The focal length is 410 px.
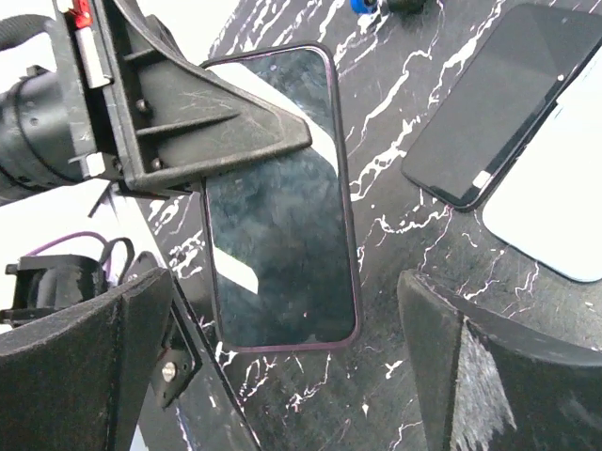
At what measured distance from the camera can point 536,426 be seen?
6.2 centimetres

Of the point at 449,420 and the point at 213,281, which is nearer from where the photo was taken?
the point at 449,420

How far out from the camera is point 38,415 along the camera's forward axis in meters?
0.074

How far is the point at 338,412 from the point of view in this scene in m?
0.294

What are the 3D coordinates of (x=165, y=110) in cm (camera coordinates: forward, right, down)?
(19.6, -6.5, -5.5)

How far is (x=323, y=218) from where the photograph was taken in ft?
0.634

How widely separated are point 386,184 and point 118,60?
21.1 cm

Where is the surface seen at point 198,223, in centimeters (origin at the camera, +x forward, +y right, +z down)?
(47.8, -11.9, -0.3)

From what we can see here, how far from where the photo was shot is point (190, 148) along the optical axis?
19.5 cm

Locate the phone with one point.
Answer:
(277, 225)

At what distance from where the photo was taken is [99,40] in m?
0.186

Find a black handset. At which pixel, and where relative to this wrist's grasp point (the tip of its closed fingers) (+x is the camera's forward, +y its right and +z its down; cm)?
(507, 103), offset (13.0, 14.9, -10.3)

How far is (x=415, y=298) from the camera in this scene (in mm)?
128

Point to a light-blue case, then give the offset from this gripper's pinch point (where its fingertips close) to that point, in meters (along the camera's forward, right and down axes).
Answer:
[600,160], offset (0.083, 0.180, -0.057)

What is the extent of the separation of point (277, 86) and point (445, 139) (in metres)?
0.154

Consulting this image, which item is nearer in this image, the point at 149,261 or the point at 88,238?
the point at 149,261

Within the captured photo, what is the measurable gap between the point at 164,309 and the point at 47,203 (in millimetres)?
600

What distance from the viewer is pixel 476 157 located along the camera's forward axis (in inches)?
11.02

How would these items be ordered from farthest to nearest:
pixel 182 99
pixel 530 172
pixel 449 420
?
pixel 530 172 → pixel 182 99 → pixel 449 420

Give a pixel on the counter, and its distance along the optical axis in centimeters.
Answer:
[395, 247], 30.4 centimeters

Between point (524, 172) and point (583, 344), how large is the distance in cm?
10.7
